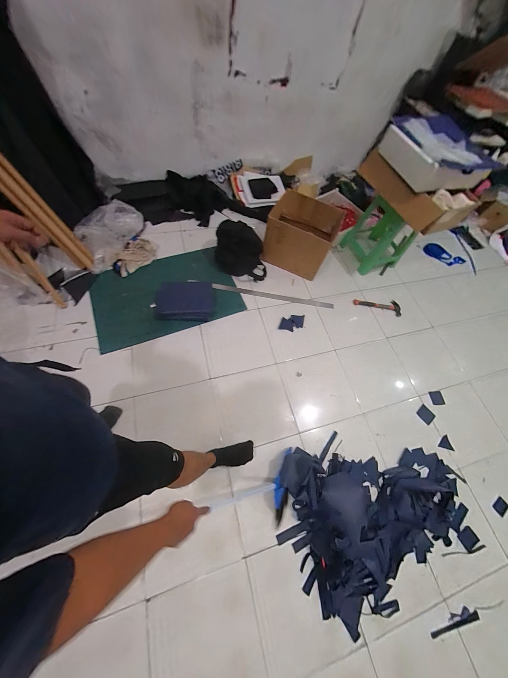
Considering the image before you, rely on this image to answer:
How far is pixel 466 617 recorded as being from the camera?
0.90 m

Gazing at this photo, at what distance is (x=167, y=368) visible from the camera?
125.5 centimetres

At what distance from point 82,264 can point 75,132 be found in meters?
0.77

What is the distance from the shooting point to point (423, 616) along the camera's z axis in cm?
89.8

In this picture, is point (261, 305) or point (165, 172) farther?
point (165, 172)

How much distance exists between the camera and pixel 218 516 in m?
0.98

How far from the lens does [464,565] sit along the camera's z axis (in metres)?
0.97

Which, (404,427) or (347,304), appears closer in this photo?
(404,427)

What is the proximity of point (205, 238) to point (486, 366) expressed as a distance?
2544mm

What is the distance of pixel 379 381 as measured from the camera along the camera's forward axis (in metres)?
1.35

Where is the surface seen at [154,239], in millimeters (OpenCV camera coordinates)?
(-726, -730, 1596)

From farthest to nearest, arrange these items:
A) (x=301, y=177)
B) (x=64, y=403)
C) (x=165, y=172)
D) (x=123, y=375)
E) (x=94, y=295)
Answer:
(x=301, y=177) → (x=165, y=172) → (x=94, y=295) → (x=123, y=375) → (x=64, y=403)

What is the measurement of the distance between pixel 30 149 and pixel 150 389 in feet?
4.96

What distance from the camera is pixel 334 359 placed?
136.8cm

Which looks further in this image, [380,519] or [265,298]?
[265,298]

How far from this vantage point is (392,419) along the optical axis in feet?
4.11

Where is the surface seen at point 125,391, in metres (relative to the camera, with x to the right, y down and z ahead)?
(-0.686, 0.275, 1.167)

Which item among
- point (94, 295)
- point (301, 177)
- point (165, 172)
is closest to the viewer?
point (94, 295)

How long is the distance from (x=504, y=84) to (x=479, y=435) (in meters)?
2.37

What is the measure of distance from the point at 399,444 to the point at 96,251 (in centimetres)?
212.9

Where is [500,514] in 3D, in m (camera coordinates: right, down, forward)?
(1.212, 0.859, 1.067)

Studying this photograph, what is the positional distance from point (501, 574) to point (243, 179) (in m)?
2.77

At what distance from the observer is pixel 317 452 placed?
43.77 inches
